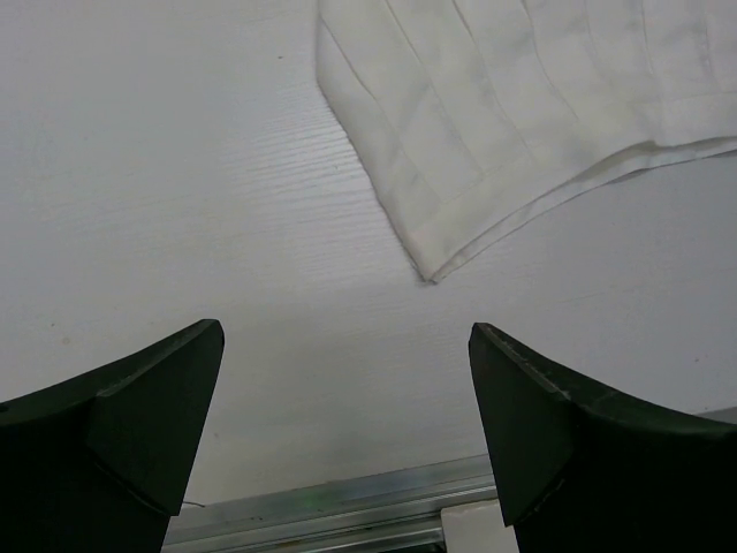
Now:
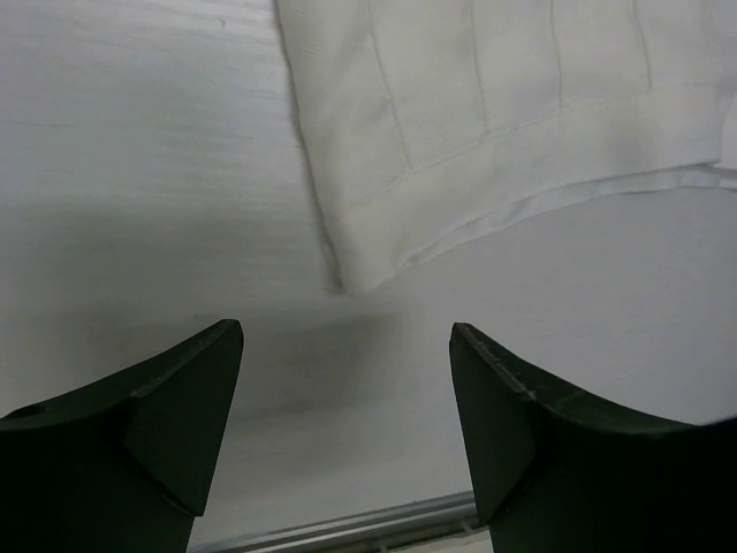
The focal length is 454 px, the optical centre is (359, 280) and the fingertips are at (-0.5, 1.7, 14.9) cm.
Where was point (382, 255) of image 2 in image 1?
[437, 252]
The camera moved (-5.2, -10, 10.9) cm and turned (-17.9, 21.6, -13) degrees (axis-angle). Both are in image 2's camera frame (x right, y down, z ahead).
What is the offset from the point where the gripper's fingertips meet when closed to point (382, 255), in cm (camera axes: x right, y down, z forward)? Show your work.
Same point in image 1: (437, 252)
Lens distortion: small
Corrected for the turn = (437, 252) rotated by (17.9, -21.6, 13) degrees = (285, 101)
Parallax in y = 101 - 255 = -154 px
Pixels from centre = 101 - 280 = -179 px
Depth = (focal length × move down - pixels from centre × move ahead) / parallax = (454 × (-10) - (-179) × 10.9) / (-154) = (-4540 - (-1951.1)) / (-154) = -2588.9 / (-154) = 16.8 cm
Right of the camera = (x - centre x) × depth / focal length = (382 - 359) × 16.8 / 454 = 0.9 cm
Down from the camera = (y - centre y) × depth / focal length = (255 - 280) × 16.8 / 454 = -0.9 cm
Offset = (right, down, depth) - fingertips = (0.9, -0.9, 16.8) - (-0.5, 1.7, 14.9) = (1.4, -2.6, 1.9) cm
Between the fingers? no
